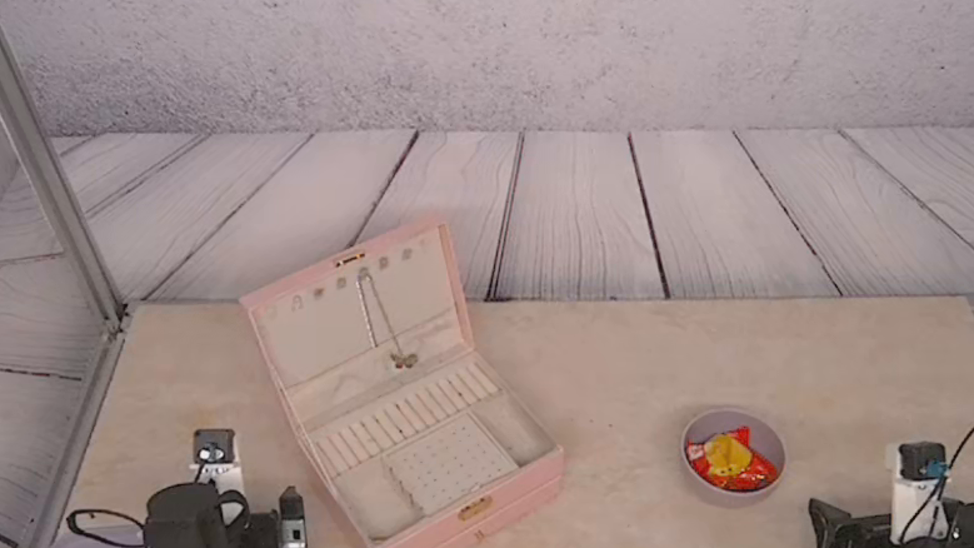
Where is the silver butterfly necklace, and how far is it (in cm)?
(365, 279), 97.8 cm
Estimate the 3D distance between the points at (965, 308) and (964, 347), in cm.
6.8
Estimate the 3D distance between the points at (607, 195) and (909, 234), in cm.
39.4
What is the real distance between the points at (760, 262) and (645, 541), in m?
0.43
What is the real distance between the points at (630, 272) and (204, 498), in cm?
67.0
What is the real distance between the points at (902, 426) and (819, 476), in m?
0.13
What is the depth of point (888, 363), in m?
1.18
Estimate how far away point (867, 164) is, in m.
1.11
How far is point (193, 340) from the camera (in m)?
1.23
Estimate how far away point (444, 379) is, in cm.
106.8
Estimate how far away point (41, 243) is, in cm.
112.2
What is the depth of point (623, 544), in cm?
100.6
